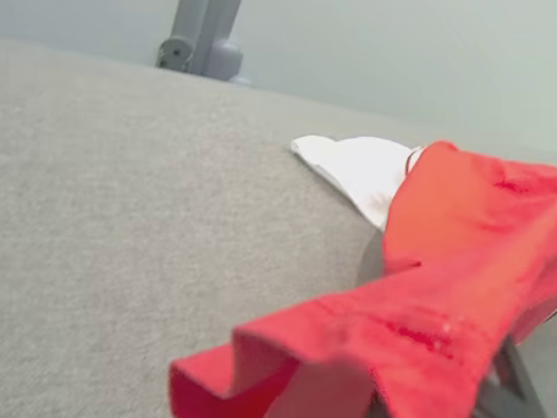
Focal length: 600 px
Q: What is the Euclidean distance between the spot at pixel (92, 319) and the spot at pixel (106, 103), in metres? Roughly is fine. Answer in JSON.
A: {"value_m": 0.17}
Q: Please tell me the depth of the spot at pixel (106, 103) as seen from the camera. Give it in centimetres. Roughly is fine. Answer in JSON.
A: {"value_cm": 42}
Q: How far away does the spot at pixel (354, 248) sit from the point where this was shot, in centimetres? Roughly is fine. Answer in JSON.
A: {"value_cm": 39}
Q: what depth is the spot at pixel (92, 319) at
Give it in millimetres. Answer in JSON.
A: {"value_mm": 298}
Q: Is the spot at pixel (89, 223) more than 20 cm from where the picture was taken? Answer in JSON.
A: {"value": true}
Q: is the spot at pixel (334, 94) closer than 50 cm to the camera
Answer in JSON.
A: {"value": false}
